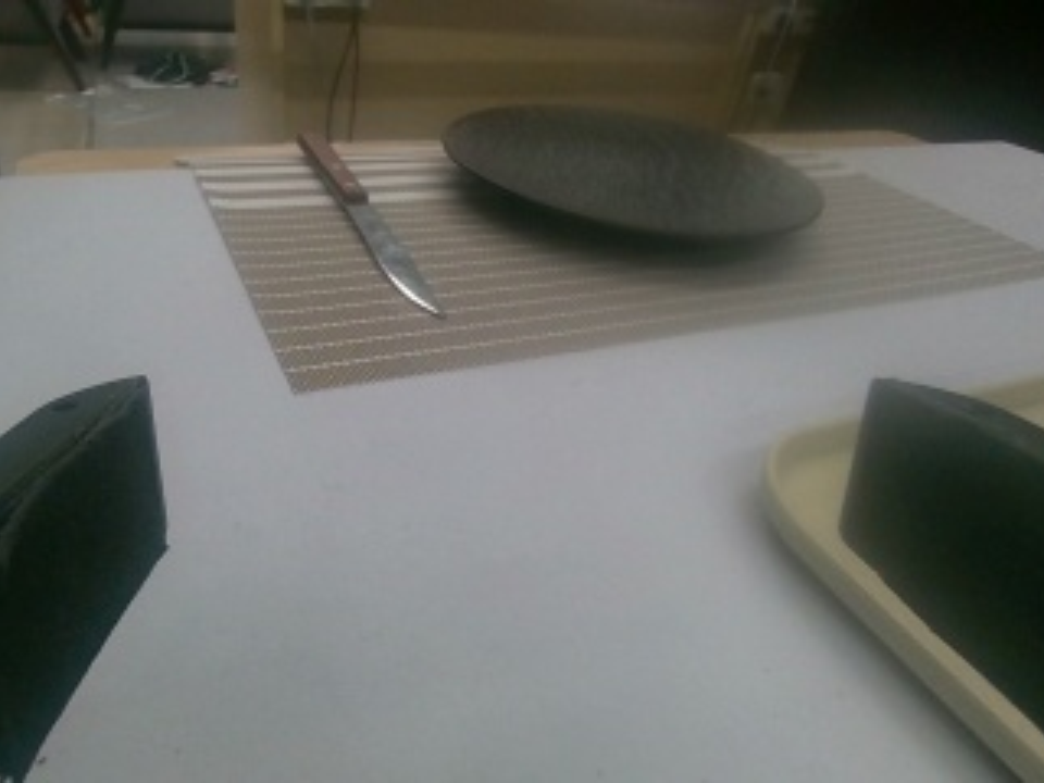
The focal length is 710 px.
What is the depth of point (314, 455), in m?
0.209
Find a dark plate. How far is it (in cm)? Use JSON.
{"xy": [650, 174], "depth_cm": 42.2}
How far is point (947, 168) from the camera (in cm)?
55.0
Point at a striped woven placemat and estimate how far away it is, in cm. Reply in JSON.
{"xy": [549, 285], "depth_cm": 31.1}
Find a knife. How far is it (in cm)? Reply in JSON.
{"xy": [389, 252], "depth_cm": 31.8}
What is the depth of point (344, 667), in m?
0.155
